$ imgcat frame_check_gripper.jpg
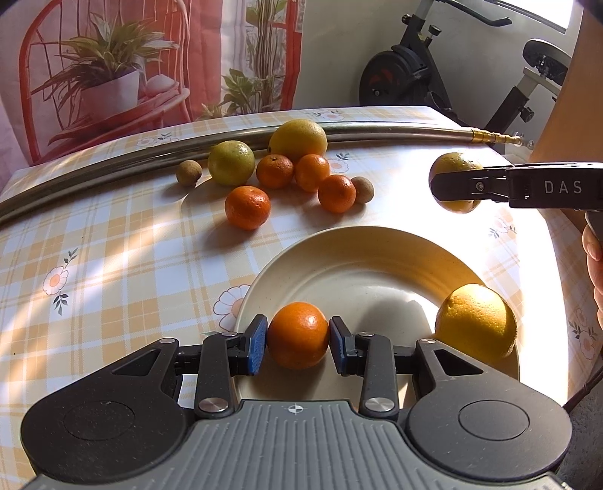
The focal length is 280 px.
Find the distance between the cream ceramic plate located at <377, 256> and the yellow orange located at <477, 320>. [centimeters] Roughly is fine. ~10 centimeters
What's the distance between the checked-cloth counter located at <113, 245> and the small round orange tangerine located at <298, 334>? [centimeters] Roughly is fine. My estimate is 19 centimeters.
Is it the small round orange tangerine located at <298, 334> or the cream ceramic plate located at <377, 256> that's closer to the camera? That would be the small round orange tangerine.
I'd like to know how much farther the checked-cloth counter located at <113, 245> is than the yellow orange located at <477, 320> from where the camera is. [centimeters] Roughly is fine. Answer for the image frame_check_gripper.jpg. The gap is 8 centimeters.
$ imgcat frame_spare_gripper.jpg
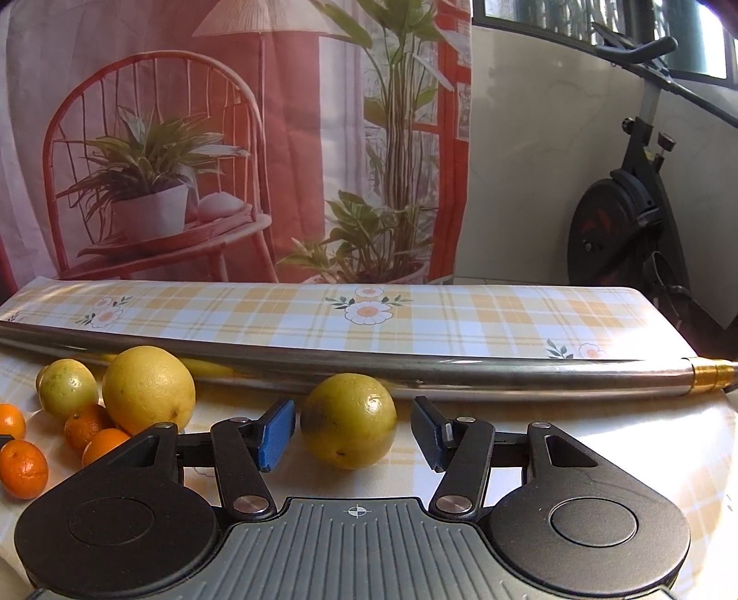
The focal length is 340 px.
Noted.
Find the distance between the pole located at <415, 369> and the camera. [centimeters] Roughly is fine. Roughly 19 centimeters.
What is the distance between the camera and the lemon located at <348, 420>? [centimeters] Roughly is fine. Maybe 15 centimeters.
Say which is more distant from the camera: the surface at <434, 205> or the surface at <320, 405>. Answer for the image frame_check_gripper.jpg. The surface at <434, 205> is farther.
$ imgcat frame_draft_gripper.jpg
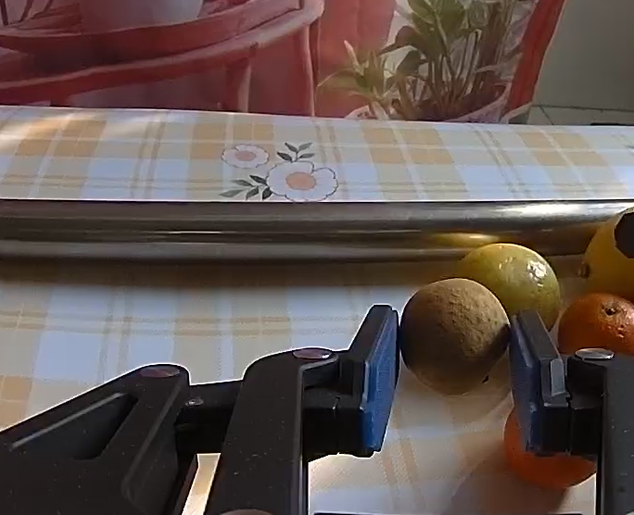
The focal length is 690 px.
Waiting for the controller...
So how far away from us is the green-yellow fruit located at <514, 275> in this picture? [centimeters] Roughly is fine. Maybe 26 centimeters.
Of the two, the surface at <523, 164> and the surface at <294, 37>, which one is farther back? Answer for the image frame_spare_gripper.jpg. The surface at <523, 164> is more distant.
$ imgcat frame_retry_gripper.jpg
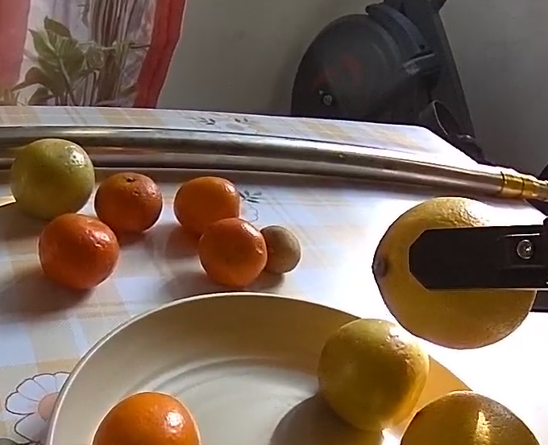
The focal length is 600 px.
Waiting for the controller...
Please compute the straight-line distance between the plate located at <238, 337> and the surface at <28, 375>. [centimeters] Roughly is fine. approx 9 centimeters
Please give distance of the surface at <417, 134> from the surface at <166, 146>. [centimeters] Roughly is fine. Approximately 41 centimeters.
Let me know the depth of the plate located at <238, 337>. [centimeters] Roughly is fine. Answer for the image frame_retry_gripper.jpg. Close to 26 centimeters.
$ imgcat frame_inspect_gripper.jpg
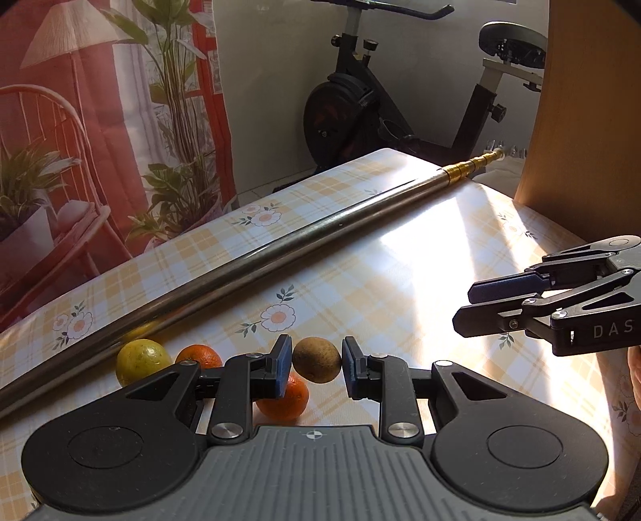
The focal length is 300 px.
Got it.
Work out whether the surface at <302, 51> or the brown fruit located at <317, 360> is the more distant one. The surface at <302, 51>, I'd say.
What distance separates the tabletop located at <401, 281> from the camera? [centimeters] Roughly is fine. About 29 centimeters.
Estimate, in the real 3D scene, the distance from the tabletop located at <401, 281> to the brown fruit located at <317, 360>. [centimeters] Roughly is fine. approx 18 centimeters
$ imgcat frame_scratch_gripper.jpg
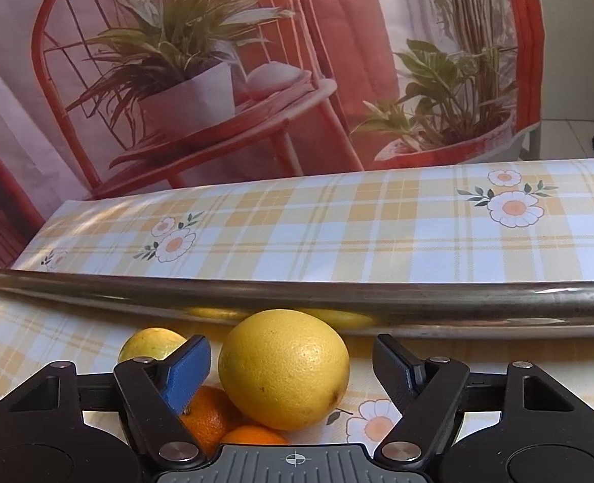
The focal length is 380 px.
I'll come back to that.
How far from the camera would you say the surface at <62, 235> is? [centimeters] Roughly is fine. Estimated at 42 centimeters.
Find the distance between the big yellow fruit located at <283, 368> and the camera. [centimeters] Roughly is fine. Looks like 14 centimeters.
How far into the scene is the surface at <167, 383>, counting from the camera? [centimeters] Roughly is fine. Close to 10 centimeters.
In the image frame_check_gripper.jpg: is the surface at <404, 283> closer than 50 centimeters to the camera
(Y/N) Y
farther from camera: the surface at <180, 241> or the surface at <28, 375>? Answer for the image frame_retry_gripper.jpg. The surface at <180, 241>, by depth.
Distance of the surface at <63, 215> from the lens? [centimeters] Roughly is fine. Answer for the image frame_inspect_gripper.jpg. Estimated at 42 centimeters.
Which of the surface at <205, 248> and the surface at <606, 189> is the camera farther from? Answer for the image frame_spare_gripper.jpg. I think the surface at <606, 189>.
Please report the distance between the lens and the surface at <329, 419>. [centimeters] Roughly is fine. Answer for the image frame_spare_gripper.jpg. Looks like 15 centimeters.
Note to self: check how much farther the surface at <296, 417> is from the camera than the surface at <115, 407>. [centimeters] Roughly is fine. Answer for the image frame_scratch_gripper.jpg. Around 6 centimeters deeper.
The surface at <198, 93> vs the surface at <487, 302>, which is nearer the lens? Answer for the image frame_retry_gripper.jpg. The surface at <487, 302>, it seems.
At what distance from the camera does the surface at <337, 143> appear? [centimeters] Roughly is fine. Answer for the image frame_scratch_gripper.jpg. I'd say 63 centimeters.
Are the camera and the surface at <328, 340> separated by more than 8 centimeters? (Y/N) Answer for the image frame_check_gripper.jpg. Y
